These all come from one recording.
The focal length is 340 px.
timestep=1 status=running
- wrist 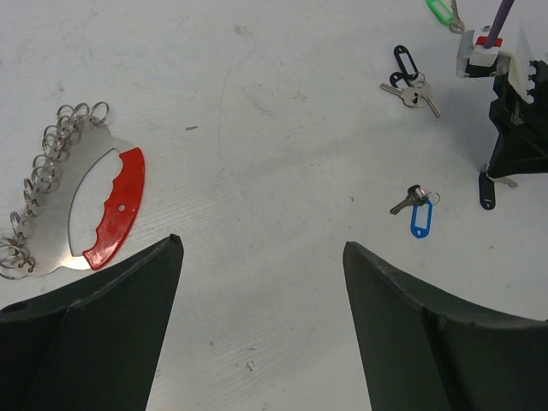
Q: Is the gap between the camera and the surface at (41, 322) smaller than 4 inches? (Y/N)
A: Y
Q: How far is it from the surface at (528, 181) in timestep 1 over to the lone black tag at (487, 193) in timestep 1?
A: It comes to 2.9 inches.
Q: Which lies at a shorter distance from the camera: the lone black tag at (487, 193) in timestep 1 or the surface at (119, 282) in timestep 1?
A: The surface at (119, 282) in timestep 1, I think.
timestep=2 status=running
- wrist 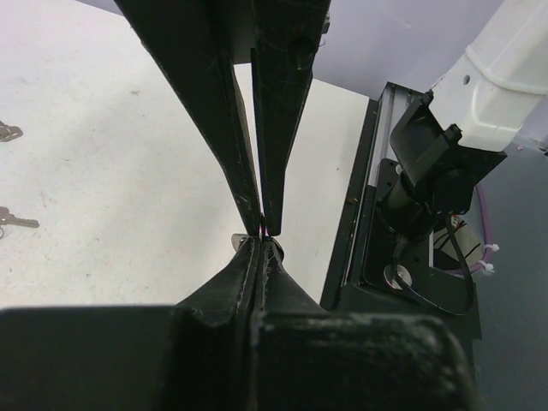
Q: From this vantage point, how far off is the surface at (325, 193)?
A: 16.1 inches, roughly.
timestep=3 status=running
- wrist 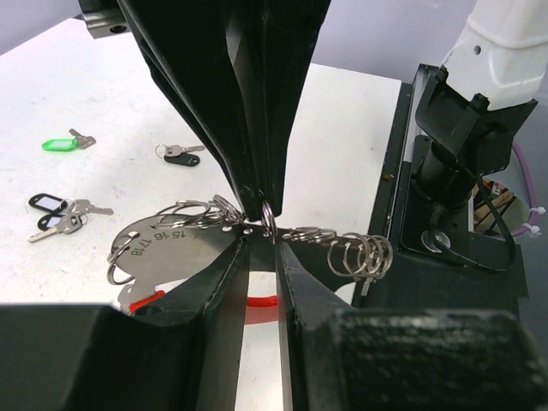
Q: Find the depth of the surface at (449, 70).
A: Looks like 11.8 inches.
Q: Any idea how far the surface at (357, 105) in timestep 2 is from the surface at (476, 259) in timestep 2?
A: Just about 11.3 inches.
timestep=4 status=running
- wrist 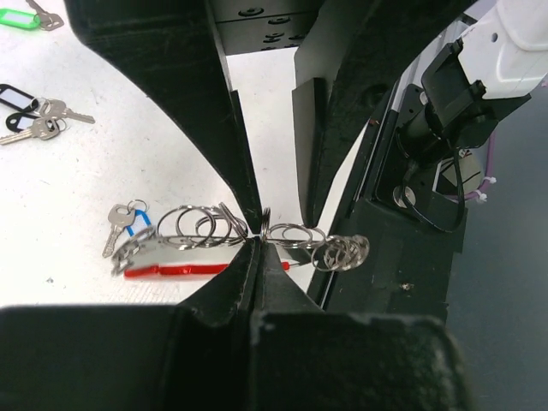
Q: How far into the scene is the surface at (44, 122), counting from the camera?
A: That's 13.4 inches.
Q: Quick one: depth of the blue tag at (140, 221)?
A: 12.9 inches or so.
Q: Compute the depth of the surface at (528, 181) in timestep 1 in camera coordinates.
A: 17.1 inches from the camera.
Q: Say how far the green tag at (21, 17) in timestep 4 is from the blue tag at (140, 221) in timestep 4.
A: roughly 10.9 inches
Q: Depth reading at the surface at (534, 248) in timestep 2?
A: Roughly 16.2 inches.
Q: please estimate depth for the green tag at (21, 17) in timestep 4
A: Depth: 14.7 inches.
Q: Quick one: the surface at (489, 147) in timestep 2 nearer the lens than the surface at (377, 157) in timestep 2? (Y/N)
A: Y
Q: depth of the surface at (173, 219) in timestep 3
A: 5.9 inches from the camera.
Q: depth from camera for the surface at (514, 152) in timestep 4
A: 18.9 inches, roughly.
